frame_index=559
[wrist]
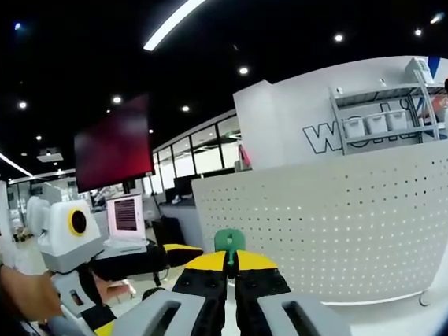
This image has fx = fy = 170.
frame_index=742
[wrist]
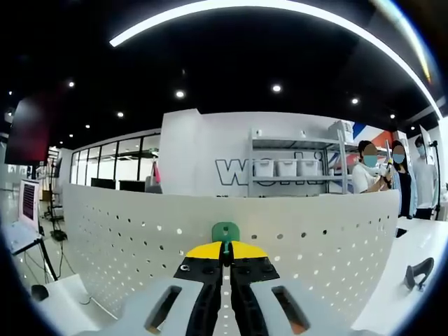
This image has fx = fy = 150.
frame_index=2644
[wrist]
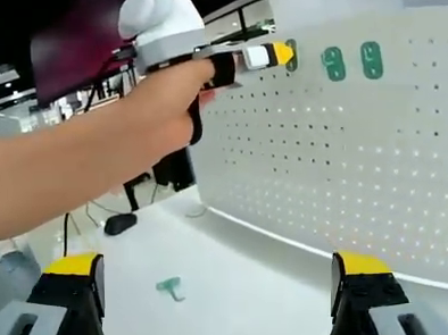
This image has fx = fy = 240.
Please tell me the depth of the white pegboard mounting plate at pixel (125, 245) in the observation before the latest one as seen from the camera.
0.5ft
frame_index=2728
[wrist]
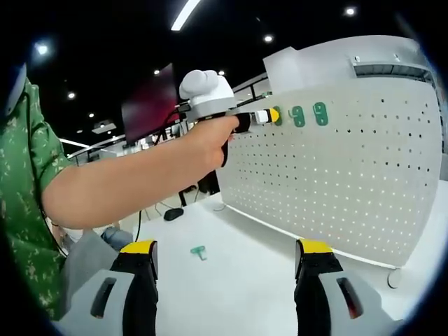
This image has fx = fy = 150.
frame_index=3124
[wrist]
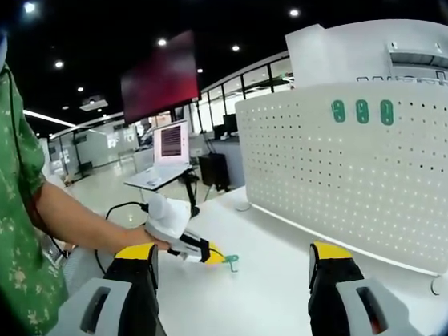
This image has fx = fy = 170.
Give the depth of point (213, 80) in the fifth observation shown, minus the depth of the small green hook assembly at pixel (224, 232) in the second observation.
16.3ft
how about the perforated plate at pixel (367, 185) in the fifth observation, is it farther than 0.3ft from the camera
yes
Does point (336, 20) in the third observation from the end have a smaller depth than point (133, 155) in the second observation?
yes
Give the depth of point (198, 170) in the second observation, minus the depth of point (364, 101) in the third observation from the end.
7.8ft
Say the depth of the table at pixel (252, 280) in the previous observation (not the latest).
0.9ft
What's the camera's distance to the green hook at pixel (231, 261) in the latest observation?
1.2ft
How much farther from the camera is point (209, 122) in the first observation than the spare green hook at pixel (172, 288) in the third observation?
12.9ft
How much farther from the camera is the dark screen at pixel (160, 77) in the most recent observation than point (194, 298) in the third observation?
1.1ft
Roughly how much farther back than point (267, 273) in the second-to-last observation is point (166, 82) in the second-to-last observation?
1.2ft
